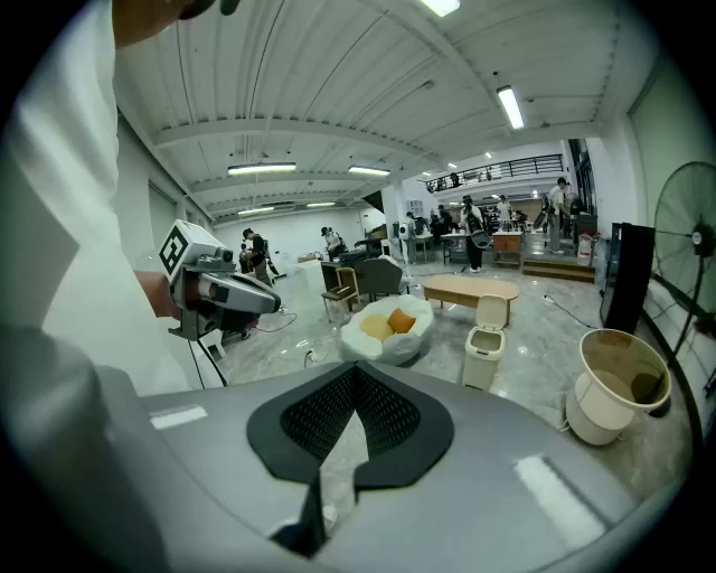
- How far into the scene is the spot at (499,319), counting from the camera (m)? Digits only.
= 0.86
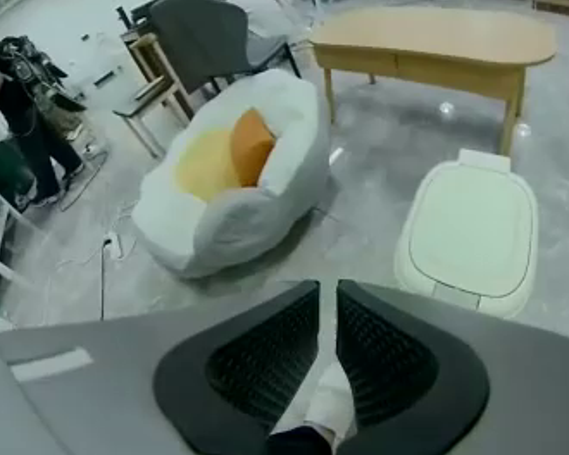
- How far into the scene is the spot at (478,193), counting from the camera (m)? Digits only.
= 0.37
